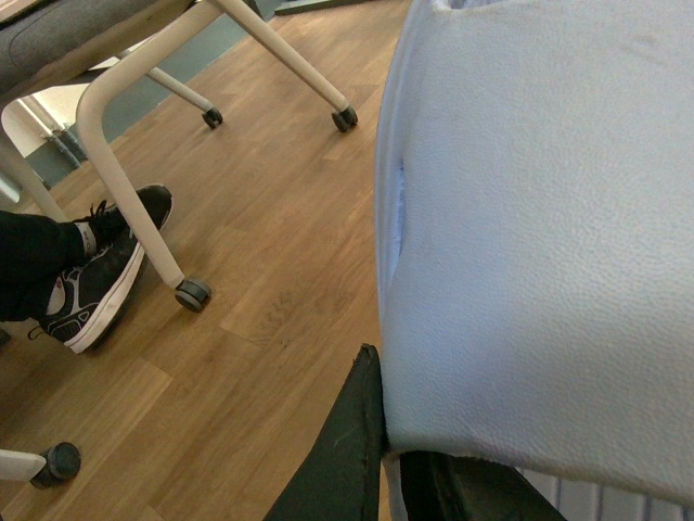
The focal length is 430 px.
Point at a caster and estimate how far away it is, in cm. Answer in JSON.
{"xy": [193, 293], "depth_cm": 78.1}
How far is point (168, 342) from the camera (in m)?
0.773
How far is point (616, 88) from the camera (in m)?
0.065
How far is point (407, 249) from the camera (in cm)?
7.7
